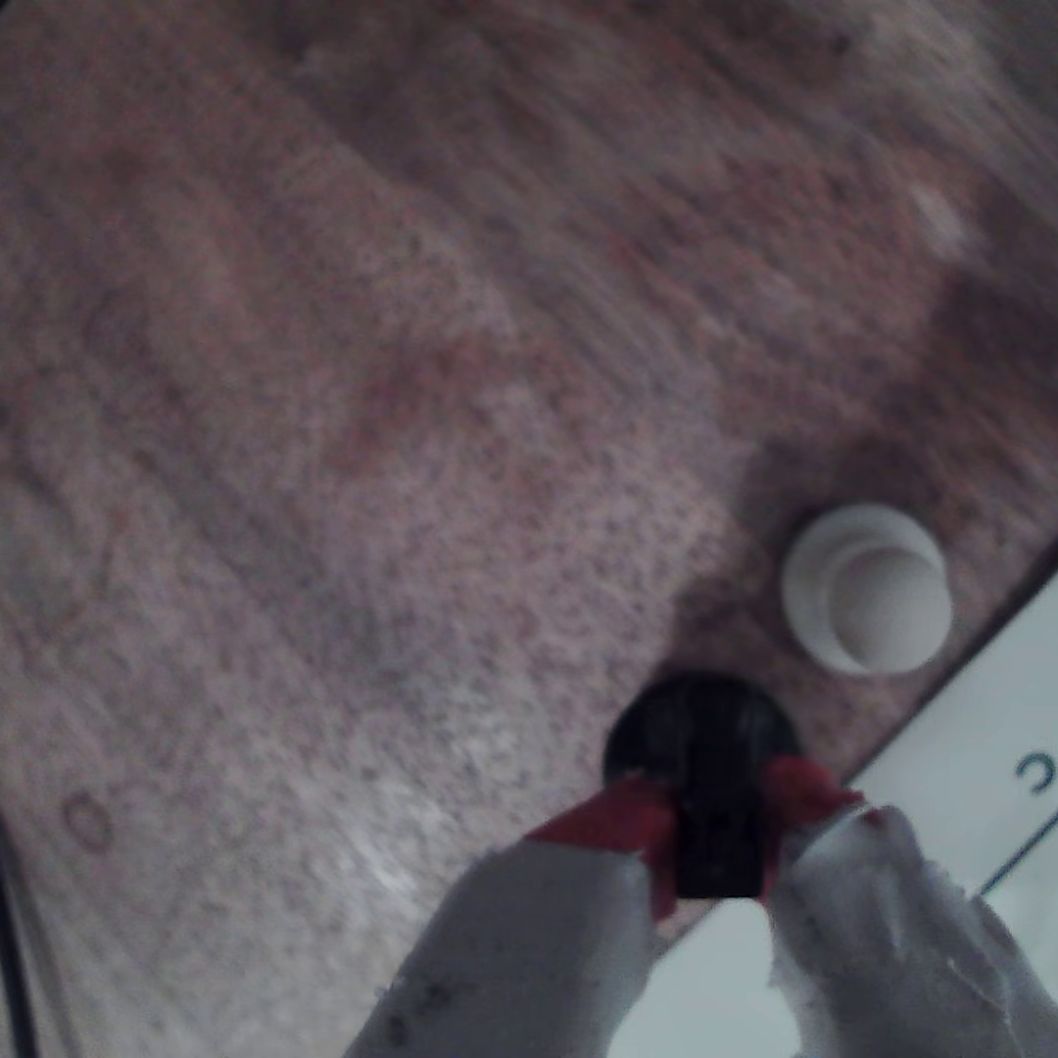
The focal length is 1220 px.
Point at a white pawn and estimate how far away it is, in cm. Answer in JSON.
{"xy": [865, 595], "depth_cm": 12.7}
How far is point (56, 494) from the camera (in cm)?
14.3
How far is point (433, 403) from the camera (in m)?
0.138
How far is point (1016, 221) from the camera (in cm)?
13.1
